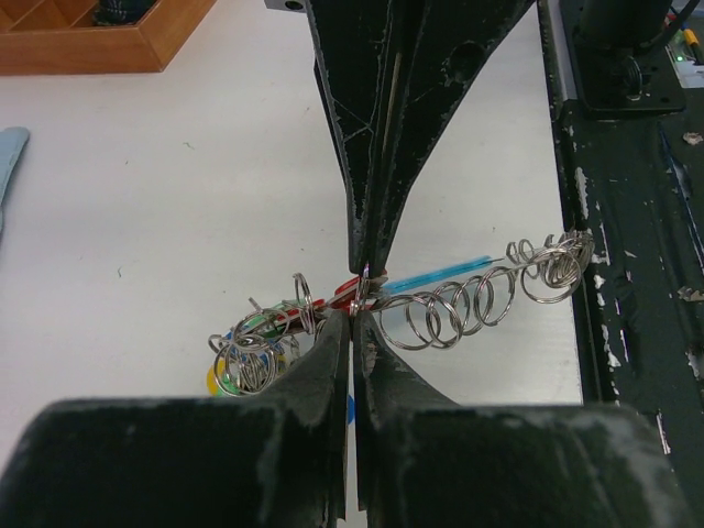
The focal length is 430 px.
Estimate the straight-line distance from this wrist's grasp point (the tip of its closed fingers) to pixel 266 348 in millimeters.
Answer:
37

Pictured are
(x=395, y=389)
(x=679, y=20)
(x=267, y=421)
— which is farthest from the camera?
(x=679, y=20)

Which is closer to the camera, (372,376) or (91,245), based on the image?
(372,376)

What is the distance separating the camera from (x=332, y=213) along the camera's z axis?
31.2 centimetres

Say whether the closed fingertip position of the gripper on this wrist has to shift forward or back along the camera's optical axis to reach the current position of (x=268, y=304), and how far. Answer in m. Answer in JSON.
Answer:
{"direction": "forward", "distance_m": 0.127}

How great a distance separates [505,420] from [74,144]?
48.9 centimetres

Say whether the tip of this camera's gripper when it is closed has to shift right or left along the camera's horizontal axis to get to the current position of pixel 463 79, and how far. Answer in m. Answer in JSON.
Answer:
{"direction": "right", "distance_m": 0.026}

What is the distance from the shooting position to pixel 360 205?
0.407ft

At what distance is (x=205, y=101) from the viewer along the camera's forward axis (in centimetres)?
41.9

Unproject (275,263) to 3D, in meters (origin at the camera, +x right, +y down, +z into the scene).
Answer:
(-0.057, 0.000, 0.294)

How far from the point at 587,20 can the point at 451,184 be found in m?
0.191

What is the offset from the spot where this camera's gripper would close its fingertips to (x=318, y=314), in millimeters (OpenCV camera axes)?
(-12, -1, 8)

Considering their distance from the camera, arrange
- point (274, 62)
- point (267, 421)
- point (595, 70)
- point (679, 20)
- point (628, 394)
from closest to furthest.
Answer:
1. point (267, 421)
2. point (628, 394)
3. point (679, 20)
4. point (595, 70)
5. point (274, 62)

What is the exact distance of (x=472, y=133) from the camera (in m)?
0.341

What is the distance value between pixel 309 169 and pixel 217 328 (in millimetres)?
144

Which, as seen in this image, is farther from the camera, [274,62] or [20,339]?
[274,62]

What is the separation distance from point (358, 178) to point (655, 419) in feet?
0.642

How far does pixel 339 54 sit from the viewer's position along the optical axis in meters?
0.093

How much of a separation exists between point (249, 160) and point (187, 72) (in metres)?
0.178

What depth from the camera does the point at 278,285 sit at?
0.928 ft

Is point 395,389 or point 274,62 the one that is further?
point 274,62

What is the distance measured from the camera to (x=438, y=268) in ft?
0.896

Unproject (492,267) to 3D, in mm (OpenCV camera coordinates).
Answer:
(83, 3, 266)

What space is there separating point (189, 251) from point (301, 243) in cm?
8.4

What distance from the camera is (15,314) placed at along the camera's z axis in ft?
0.985

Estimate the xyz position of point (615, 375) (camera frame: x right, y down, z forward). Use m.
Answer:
(0.133, 0.058, 0.220)

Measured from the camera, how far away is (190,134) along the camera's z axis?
15.40 inches
